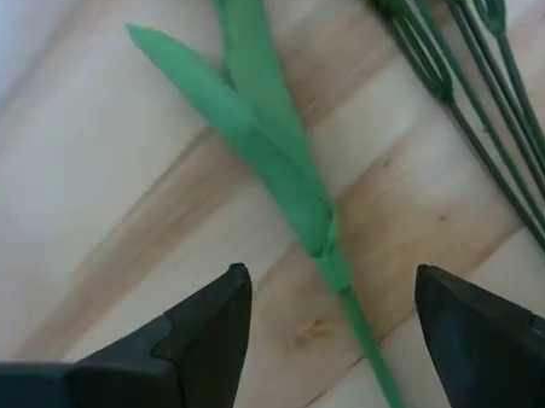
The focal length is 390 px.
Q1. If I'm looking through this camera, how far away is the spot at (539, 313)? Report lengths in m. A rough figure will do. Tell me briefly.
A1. The spot at (539, 313) sits 0.11 m from the camera.

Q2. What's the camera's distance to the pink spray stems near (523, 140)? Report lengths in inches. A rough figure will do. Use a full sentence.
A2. Relative to the camera, the pink spray stems near (523, 140) sits at a depth of 4 in.

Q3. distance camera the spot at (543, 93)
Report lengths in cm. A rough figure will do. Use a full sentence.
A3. The distance from the camera to the spot at (543, 93) is 10 cm.

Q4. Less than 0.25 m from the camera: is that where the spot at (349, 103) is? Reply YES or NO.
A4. YES

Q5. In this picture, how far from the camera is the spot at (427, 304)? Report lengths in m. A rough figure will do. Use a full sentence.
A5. Measured from the camera, the spot at (427, 304) is 0.09 m away.

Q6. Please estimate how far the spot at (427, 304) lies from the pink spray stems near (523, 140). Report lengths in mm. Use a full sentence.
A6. The actual distance between the spot at (427, 304) and the pink spray stems near (523, 140) is close to 52 mm.

